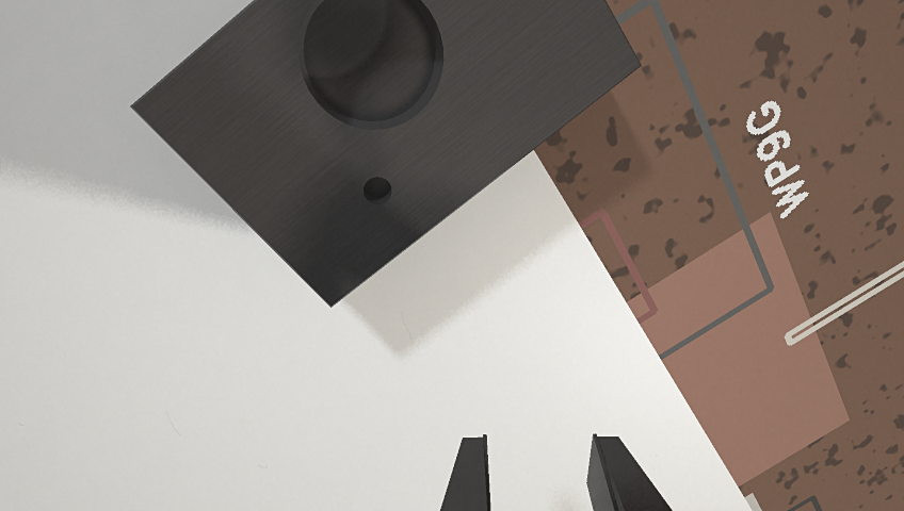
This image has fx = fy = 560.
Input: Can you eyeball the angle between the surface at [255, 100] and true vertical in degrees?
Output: ~90 degrees
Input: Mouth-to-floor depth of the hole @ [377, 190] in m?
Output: ~0.008 metres
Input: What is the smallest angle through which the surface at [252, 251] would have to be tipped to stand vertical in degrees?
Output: ~90 degrees
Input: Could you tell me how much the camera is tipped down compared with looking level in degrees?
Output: ~67 degrees
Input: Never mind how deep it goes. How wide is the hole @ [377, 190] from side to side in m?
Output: ~0.007 metres
